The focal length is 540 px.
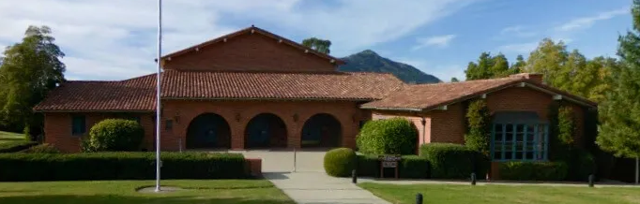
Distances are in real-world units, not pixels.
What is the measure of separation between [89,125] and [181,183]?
1222 cm

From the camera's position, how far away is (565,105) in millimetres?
21963

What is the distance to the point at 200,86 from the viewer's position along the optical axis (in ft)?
96.3

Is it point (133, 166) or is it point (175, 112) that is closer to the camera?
point (133, 166)

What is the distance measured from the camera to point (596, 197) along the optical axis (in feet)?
51.5

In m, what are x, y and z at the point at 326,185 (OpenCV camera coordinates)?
(0.20, 2.69, 17.36)

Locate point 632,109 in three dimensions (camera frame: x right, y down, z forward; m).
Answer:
(8.76, 0.20, 15.19)

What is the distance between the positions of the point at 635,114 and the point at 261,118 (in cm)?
2005

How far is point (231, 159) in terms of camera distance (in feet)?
61.4

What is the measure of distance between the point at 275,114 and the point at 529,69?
24.9 m

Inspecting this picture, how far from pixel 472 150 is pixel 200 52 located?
20.2m

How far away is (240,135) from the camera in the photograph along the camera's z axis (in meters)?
28.3

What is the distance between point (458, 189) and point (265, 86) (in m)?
15.6

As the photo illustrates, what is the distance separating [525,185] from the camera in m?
18.9

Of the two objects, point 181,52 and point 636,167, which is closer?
point 636,167

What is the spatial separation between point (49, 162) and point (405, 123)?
13.6 meters

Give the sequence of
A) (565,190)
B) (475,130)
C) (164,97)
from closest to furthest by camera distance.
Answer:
(565,190) < (475,130) < (164,97)

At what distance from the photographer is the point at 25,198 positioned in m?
13.6

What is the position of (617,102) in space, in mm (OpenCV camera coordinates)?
(8662, 14, 15827)

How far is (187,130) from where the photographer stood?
95.1ft

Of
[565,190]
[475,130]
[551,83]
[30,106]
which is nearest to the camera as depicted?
[565,190]

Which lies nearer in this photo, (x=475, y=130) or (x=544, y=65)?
(x=475, y=130)

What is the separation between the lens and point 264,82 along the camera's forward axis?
102 ft
